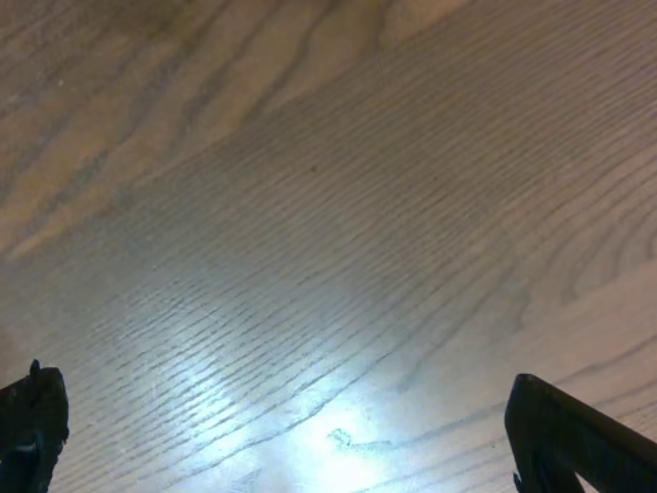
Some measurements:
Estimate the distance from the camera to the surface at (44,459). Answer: 8.2 cm
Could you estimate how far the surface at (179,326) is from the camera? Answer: 23.6 cm
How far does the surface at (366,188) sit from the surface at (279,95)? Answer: 6.5 cm
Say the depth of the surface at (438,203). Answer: 24.4 cm
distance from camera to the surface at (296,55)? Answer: 21.7 cm
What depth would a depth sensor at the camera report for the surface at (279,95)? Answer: 21.9 cm
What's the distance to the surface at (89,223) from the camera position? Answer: 21.7 cm
